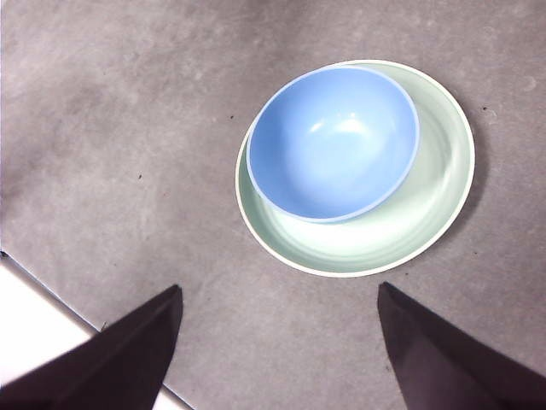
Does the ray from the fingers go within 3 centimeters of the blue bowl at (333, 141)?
no
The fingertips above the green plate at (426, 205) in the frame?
No.
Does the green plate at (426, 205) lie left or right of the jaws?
Compared with the jaws, the green plate at (426, 205) is off to the right.
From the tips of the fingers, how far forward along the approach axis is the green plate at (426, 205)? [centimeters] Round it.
To be level with the green plate at (426, 205), the gripper must still advance 19 centimeters.
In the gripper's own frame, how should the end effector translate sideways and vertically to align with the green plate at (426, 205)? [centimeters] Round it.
The alignment correction needed for the green plate at (426, 205) in the gripper's own frame is 12 centimeters right and 4 centimeters down.
